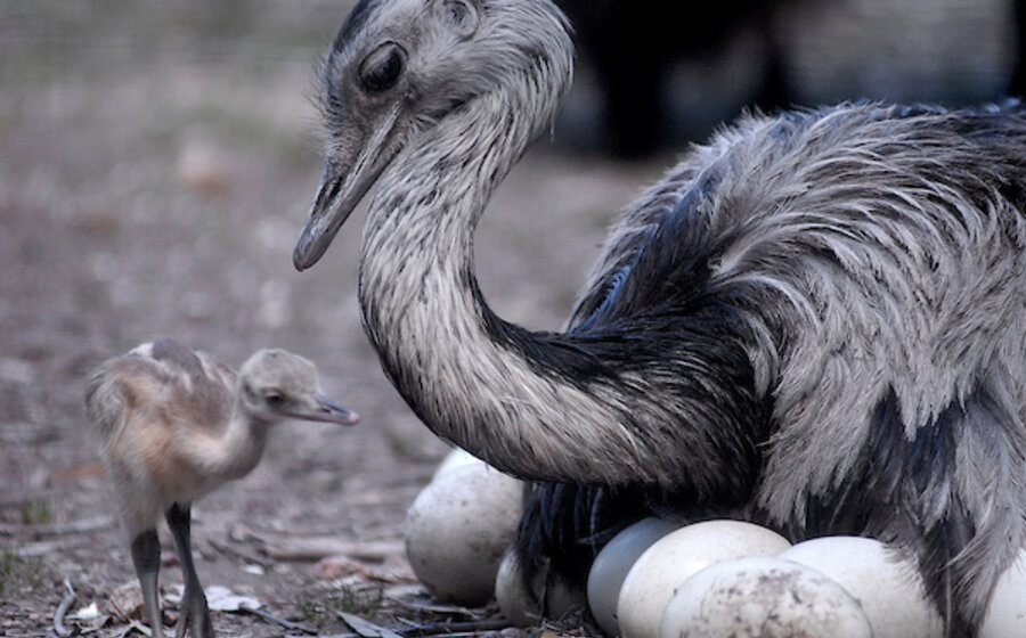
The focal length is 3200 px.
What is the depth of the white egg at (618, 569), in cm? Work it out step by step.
Endpoints: (672, 521), (610, 637)
Real size ≈ 31.6 cm
Size in the image = √((672 - 610)² + (637 - 521)²) = 132 px
Distance from the camera = focal length × real size / size in the image = 3200 × 31.6 / 132 = 766.1 cm
